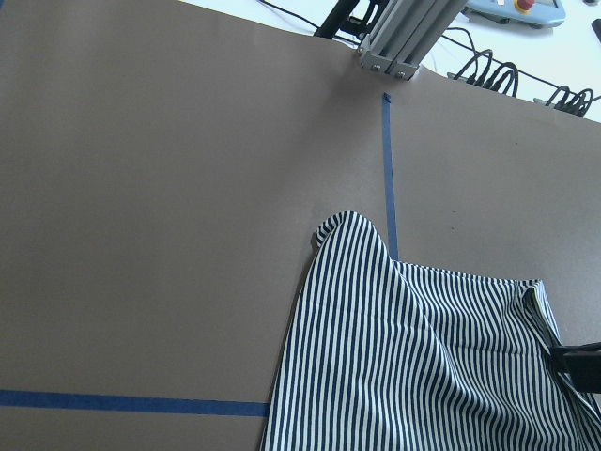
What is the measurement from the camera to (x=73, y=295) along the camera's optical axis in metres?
0.327

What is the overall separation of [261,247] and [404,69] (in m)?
0.286

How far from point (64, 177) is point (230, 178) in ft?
0.451

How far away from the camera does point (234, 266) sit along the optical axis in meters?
0.375

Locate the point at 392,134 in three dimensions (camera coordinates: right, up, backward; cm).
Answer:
(10.4, 10.5, -49.2)

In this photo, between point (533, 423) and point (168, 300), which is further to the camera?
point (533, 423)

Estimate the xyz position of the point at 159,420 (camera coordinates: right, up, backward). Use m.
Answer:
(-0.102, -0.138, -0.313)

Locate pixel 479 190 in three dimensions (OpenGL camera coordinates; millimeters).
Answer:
(204, 43, -501)

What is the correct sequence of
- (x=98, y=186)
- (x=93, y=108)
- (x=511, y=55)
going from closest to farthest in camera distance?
(x=98, y=186) → (x=93, y=108) → (x=511, y=55)

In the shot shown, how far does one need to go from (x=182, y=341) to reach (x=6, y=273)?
0.449 ft

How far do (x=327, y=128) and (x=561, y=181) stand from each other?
314 mm

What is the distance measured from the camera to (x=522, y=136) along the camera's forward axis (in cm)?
55.9

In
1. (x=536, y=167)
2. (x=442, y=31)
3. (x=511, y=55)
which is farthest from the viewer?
(x=511, y=55)

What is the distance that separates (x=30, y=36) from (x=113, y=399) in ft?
1.087

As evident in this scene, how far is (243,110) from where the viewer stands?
44.1 cm

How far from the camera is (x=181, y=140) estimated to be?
1.332 ft

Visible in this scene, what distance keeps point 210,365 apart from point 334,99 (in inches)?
12.17

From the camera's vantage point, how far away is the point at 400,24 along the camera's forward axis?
465 millimetres

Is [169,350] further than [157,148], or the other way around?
[157,148]

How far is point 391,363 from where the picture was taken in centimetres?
37.9

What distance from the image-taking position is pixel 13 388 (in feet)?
0.961

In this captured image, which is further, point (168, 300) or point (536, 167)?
point (536, 167)

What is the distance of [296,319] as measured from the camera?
37.1 centimetres
